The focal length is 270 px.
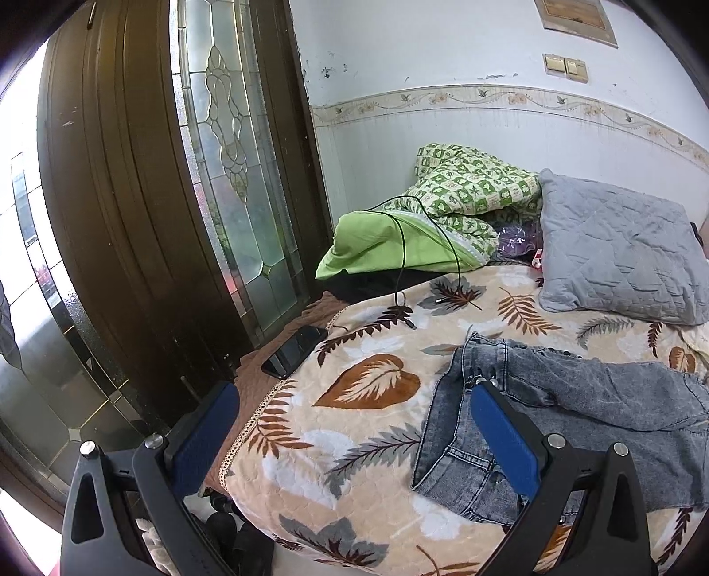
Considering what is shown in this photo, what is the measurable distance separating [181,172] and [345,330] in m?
0.62

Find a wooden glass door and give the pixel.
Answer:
(155, 200)

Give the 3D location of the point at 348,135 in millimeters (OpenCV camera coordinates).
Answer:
(-18, -733, 1014)

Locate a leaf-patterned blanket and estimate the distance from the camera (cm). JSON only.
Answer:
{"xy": [368, 381], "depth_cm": 42.6}

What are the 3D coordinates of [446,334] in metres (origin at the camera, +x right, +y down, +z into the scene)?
(0.183, 0.057, 0.511)

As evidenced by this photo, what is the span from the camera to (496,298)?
57.6 cm

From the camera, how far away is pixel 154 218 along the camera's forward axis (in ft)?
1.77

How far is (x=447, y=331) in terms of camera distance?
518 mm

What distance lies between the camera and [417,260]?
602 mm

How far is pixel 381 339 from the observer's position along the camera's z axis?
517 millimetres

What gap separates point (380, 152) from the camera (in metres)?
1.00

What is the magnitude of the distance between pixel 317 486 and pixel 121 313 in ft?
2.00

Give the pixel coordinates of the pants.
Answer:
(576, 412)

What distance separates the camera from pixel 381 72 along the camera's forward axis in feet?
2.57

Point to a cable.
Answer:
[403, 266]

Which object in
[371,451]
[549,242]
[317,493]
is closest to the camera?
[317,493]

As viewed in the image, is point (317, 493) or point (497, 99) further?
point (497, 99)

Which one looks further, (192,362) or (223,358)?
(223,358)

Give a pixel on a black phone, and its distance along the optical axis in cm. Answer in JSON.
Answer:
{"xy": [295, 350], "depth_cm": 52.2}

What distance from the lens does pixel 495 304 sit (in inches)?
22.13

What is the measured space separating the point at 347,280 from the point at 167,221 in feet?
1.68

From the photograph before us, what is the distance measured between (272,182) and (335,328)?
64.8 cm
